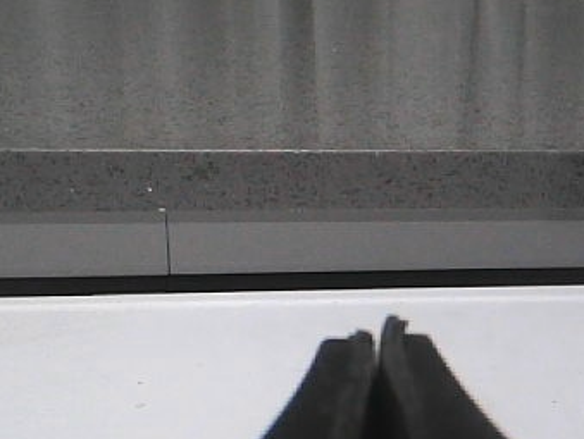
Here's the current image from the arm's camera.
Compared with the spot at (536, 6), is the spot at (78, 248) farther from the camera?
no
The spot at (119, 295) is how far from the camera?
It's 0.541 m away.
Please report the distance between the lens and the spot at (161, 243).
Around 0.538 m.
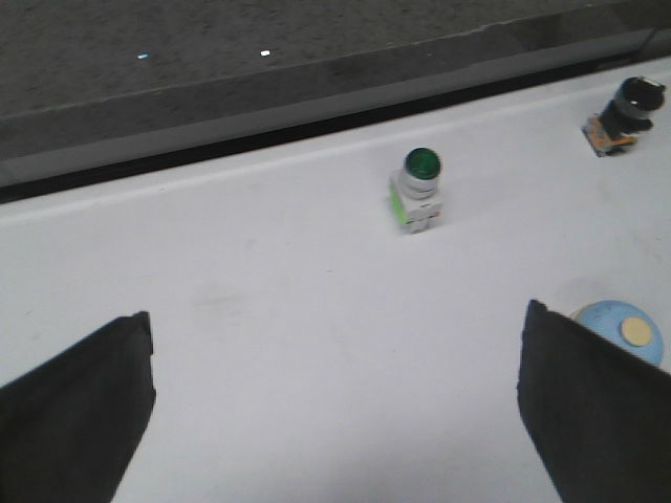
Compared with the spot at (135, 263), is the spot at (390, 117) farther from the camera?
yes
The spot at (132, 191) is how far from the camera?
It's 0.415 m away.
Please report the distance between the lens and the spot at (632, 226).
Around 0.426 m.
